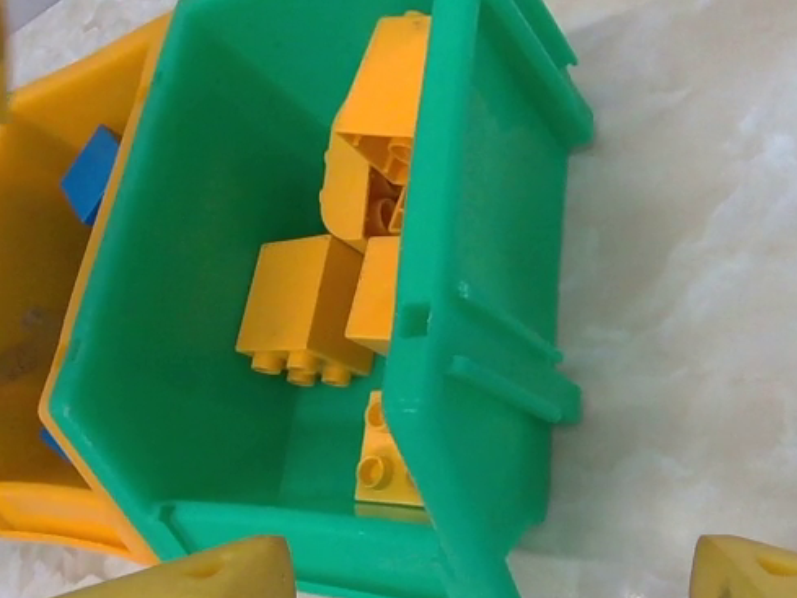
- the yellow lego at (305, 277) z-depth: 20.3 cm
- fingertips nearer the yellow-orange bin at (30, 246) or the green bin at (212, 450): The green bin
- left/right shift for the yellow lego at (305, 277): Left 5.8 cm
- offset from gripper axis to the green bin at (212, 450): Left 8.6 cm, then down 4.9 cm
